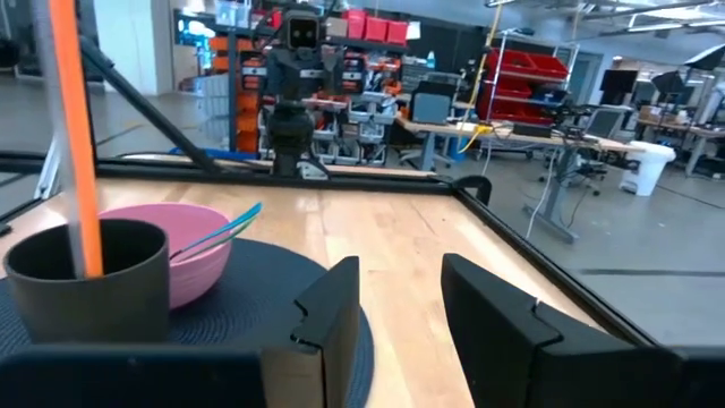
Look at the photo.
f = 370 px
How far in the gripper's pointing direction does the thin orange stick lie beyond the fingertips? The thin orange stick is 44 mm ahead.
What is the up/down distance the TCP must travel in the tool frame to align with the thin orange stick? Nudge it 70 mm up.
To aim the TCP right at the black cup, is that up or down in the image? Camera frame says down.
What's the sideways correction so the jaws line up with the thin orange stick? About 115 mm to the left, I think.
